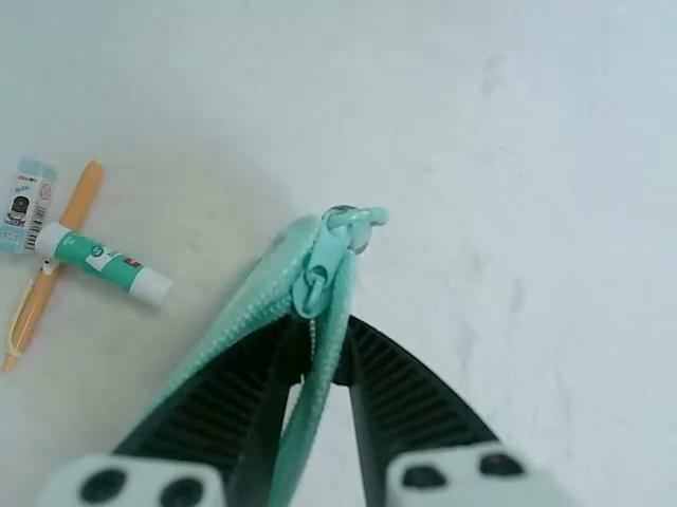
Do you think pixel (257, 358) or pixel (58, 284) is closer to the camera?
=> Pixel (257, 358).
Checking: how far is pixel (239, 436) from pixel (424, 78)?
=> 27.1 cm.
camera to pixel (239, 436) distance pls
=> 8.7 cm.
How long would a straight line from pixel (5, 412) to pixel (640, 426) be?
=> 38.7 cm.
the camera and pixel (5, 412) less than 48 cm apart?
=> Yes.
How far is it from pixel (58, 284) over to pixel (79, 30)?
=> 15.8 cm.
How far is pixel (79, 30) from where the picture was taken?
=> 29.5 cm.
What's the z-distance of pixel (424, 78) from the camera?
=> 30.6 cm.
